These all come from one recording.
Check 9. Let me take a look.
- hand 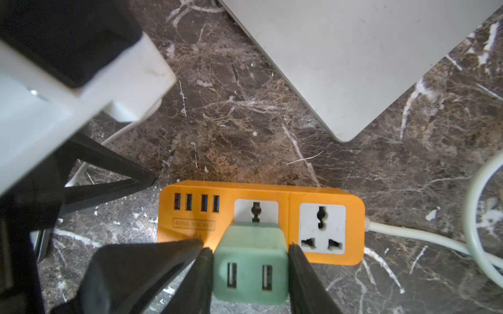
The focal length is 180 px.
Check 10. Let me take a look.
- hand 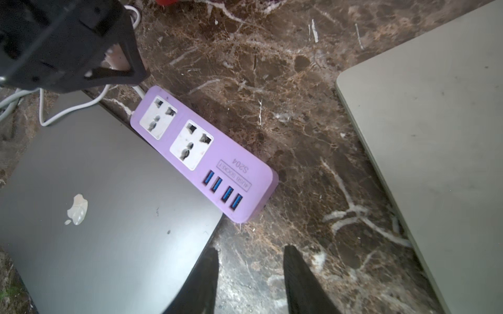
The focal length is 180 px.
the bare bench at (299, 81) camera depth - 17 centimeters
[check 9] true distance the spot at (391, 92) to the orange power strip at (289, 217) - 13 centimeters
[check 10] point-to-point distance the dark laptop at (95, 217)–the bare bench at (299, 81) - 26 centimeters
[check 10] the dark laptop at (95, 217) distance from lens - 20 centimeters
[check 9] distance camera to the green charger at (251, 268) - 9 centimeters
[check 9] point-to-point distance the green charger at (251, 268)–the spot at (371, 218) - 13 centimeters
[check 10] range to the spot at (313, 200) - 15 centimeters
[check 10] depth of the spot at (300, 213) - 15 centimeters
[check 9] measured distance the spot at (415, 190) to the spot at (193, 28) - 25 centimeters
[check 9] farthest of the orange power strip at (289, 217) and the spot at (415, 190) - The spot at (415, 190)
